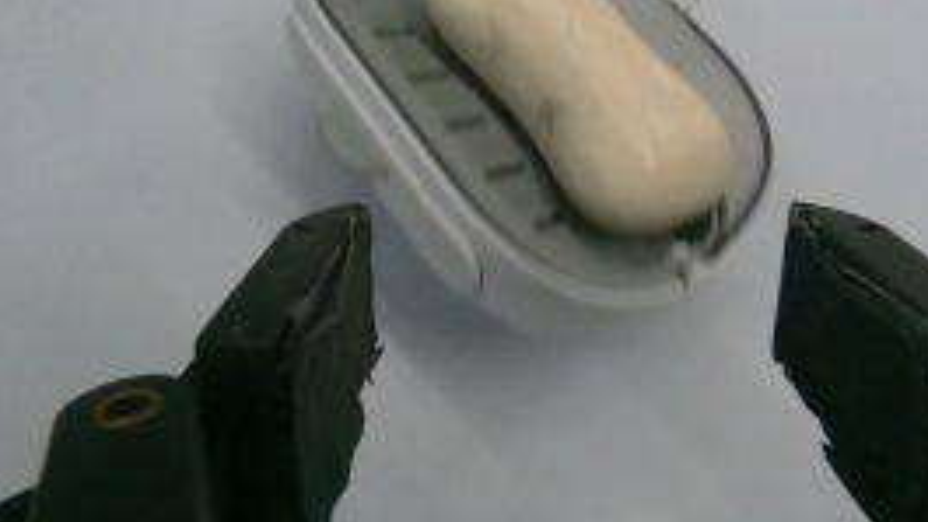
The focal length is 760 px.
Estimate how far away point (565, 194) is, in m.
0.167
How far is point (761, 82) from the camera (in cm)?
25.4
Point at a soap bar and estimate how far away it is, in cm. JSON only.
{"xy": [621, 120], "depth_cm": 16.2}
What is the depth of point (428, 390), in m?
0.198
